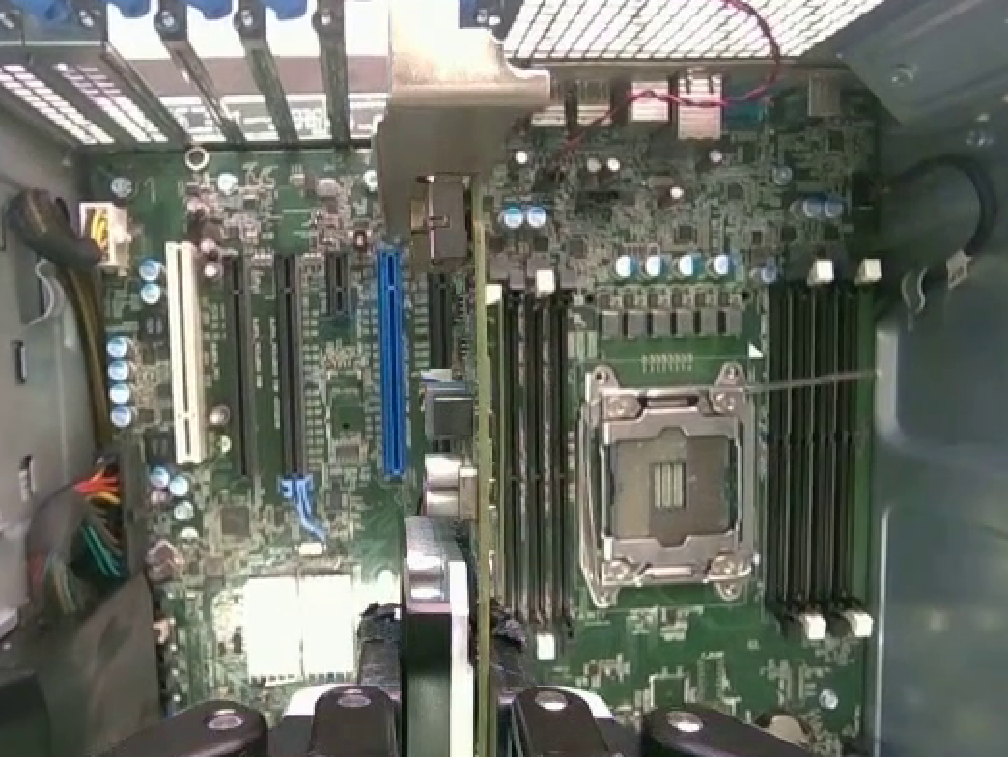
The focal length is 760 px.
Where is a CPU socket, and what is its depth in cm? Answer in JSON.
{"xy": [667, 452], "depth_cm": 31.9}
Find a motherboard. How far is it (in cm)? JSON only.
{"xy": [680, 284], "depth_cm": 31.5}
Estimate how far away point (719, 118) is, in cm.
28.2
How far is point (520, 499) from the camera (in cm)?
31.7
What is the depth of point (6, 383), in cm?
24.0
